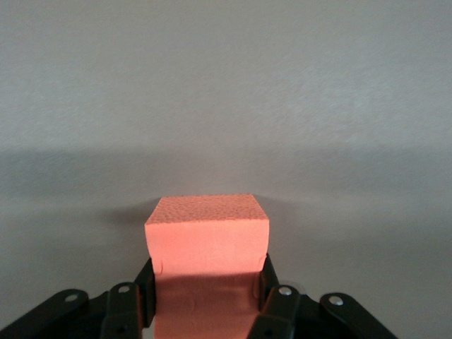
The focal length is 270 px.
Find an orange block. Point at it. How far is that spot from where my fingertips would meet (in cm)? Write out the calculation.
Where the fingertips would meet: at (211, 276), depth ≈ 16.4 cm
Orange block: at (207, 240), depth ≈ 13.0 cm
Forward = object depth − fingertip depth = 13.0 − 16.4 = -3.4 cm
Right of the fingertips ≈ 0.1 cm
Down from the fingertips ≈ -3.0 cm
Straight-line distance = √(forward² + right² + down²) = √((-3.4)² + 0.1² + (-3.0)²) = 4.5 cm
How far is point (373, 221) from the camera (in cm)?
18.8
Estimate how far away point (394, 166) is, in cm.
18.3
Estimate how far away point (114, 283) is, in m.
0.182
